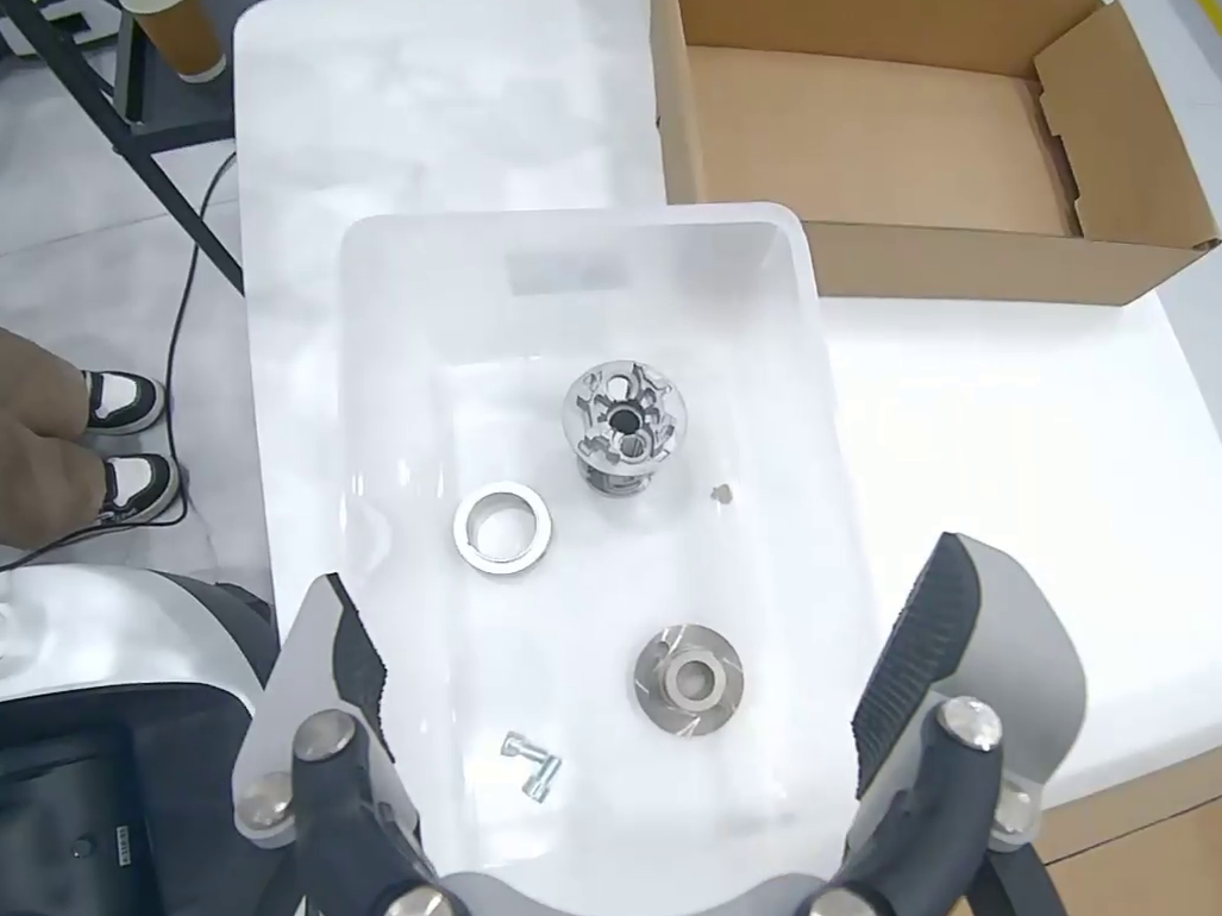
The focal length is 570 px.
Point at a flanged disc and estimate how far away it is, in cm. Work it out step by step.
Position in the image: (687, 679)
Opposite edges: (633, 680), (744, 680)
Span in the image = 744 − 633 = 111 px
Physical span ≈ 5.4 cm
Depth = focal length × physical span ÷ span in the image = 570 × 5.4 ÷ 111 = 27.7 cm
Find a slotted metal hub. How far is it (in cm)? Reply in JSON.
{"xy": [624, 424], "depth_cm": 26.3}
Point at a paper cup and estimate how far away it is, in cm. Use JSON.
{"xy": [171, 18], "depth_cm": 51.9}
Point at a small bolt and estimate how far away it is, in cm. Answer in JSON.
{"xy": [539, 785], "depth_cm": 26.6}
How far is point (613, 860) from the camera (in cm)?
26.0
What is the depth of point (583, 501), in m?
0.304
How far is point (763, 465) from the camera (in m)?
0.310
